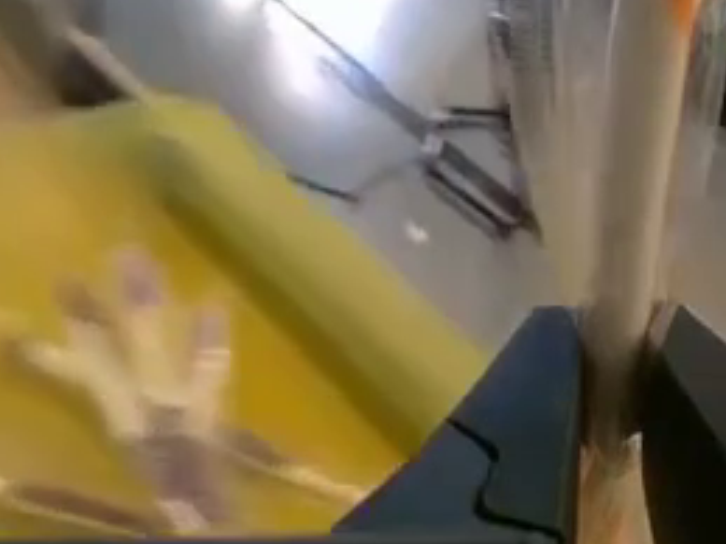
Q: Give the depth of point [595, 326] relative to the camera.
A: About 9 centimetres.
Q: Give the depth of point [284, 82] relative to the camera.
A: About 216 centimetres.
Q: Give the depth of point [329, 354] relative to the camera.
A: About 40 centimetres.
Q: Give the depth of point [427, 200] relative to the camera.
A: About 197 centimetres.
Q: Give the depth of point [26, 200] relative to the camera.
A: About 39 centimetres.
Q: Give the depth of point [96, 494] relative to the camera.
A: About 33 centimetres.
